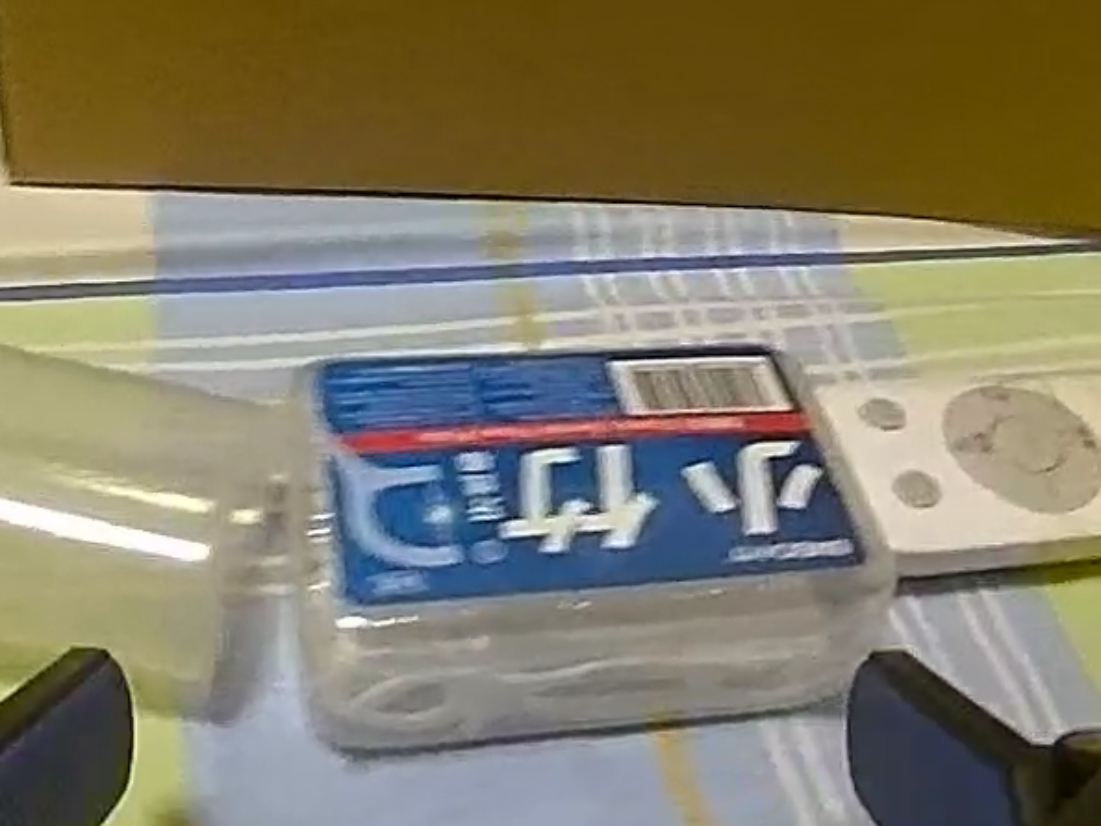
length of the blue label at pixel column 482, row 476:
7.3 centimeters.
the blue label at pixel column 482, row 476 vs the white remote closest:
The blue label.
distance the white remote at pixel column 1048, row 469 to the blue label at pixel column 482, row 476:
10.4 centimeters.
